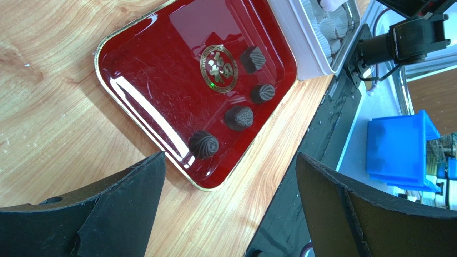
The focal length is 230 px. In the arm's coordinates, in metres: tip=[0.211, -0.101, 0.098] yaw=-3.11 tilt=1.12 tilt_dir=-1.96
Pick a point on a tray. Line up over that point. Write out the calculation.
Tray: pixel (161, 64)
Going straight down, the gripper lands at: (167, 157)
Gap right in the image ≈ -0.010 m
Gap up in the image ≈ 0.088 m
Image right, in the arm's axes = (cos(yaw), sin(yaw)) = (cos(-3.11), sin(-3.11)) = (-1.000, -0.032)
Image up, in the arm's axes = (-sin(yaw), cos(yaw)) = (0.032, -1.000)
Move = gap right × image right + gap up × image up = -0.010 × (-1.000, -0.032) + 0.088 × (0.032, -1.000) = (0.013, -0.088) m
Target = tip + move = (0.211, -0.101) + (0.013, -0.088) = (0.224, -0.189) m
Distance to move = √(0.013² + (-0.088)²) = 0.089 m
Already lined up (within 0.02 m)? 0.089 ≥ 0.02, so no
